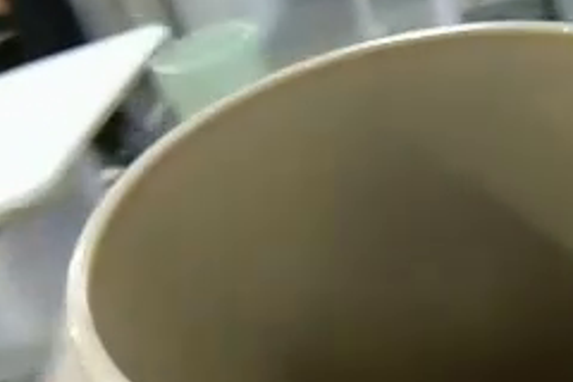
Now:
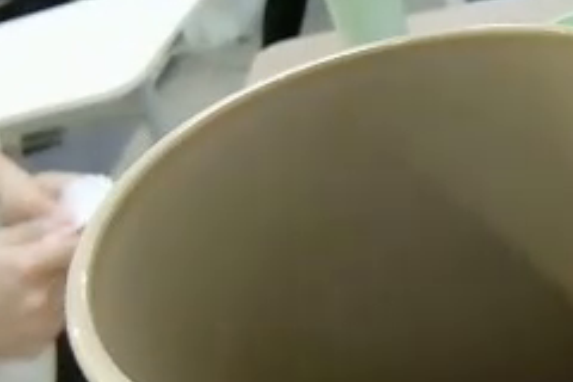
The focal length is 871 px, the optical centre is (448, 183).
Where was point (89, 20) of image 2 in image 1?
[25, 96]
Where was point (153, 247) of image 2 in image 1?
on the gripper
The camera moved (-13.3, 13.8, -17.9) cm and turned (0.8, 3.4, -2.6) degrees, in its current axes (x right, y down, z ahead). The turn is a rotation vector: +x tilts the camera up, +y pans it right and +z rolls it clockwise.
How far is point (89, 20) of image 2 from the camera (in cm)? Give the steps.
In image 1: (25, 96)
Lens distortion: too large to triangulate
Depth ~ 150.7 cm
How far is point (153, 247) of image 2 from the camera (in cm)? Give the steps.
In image 1: it moves with the camera, so can't triangulate
Depth ~ 10.2 cm
